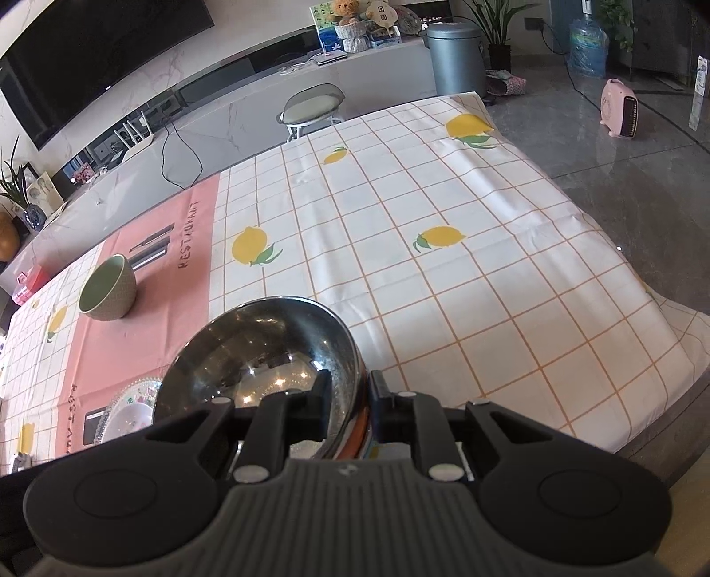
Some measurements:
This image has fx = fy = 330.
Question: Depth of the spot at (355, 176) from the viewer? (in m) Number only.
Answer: 0.407

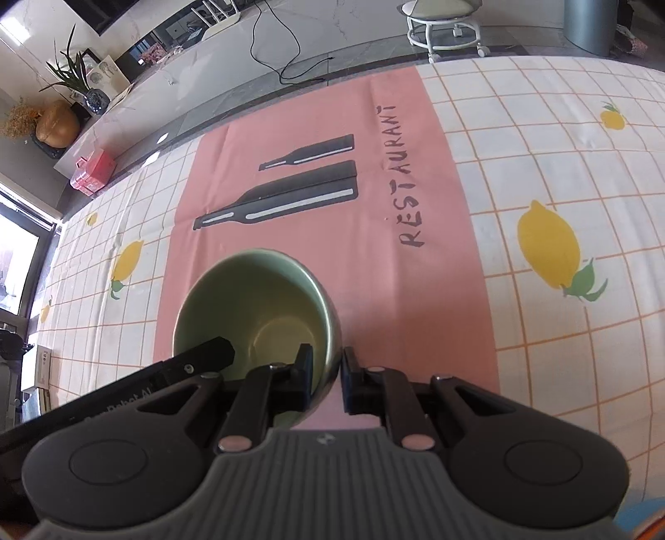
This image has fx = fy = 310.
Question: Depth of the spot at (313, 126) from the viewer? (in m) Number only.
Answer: 0.297

